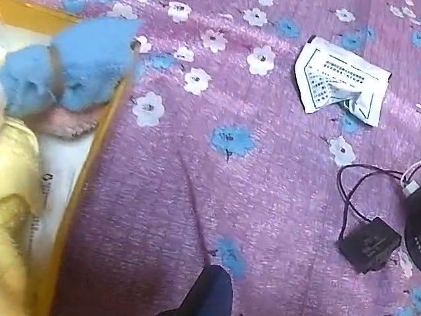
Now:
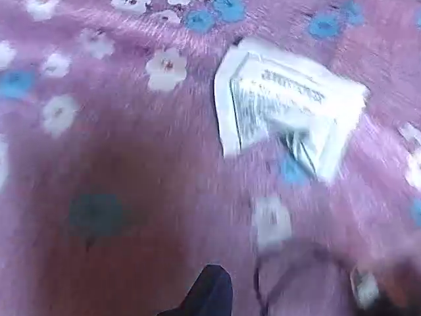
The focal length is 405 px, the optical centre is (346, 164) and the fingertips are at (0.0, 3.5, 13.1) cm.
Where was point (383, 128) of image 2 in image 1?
[403, 101]
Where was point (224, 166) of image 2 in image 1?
[307, 118]
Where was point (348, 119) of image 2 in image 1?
[381, 94]
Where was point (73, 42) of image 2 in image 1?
[198, 39]
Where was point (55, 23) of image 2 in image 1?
[187, 24]
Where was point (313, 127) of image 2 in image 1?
[361, 94]
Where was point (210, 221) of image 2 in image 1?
[304, 149]
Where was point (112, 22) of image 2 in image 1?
[229, 26]
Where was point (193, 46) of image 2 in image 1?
[280, 45]
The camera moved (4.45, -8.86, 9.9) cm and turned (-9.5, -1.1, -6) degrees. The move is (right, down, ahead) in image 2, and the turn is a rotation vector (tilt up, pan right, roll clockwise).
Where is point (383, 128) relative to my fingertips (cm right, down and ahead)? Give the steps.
In image 1: (403, 101)
Lens distortion: small
Corrected for the turn = (403, 101) rotated by (9.5, 1.1, 6) degrees = (424, 37)
Shift in y = 37 - 128 = -91 px
Pixels from centre = 37 - 164 = -127 px
Depth = (focal length × move down - pixels from centre × move ahead) / shift = (405 × (-8.86) - (-127) × 9.9) / (-91) = (-3588.3 - (-1257.3)) / (-91) = -2331 / (-91) = 25.6 cm
Right of the camera = (x - centre x) × depth / focal length = (383 - 346) × 25.6 / 405 = 2.3 cm
Down from the camera = (y - centre y) × depth / focal length = (128 - 164) × 25.6 / 405 = -2.3 cm
Offset = (right, down, depth) - fingertips = (2.3, -2.3, 25.6) - (0.0, 3.5, 13.1) = (2.3, -5.8, 12.5) cm
Between the fingers? no
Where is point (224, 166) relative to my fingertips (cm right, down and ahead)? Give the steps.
In image 1: (307, 118)
Lens distortion: small
Corrected for the turn = (307, 118) rotated by (9.5, 1.1, 6) degrees = (322, 45)
Shift in y = 45 - 166 = -121 px
Pixels from centre = 45 - 164 = -119 px
Depth = (focal length × move down - pixels from centre × move ahead) / shift = (405 × (-8.86) - (-119) × 9.9) / (-121) = (-3588.3 - (-1178.1)) / (-121) = -2410.2 / (-121) = 19.9 cm
Right of the camera ≈ -6.2 cm
Down from the camera ≈ 0.1 cm
Offset = (right, down, depth) - fingertips = (-6.2, 0.1, 19.9) - (0.0, 3.5, 13.1) = (-6.2, -3.4, 6.8) cm
Between the fingers? no
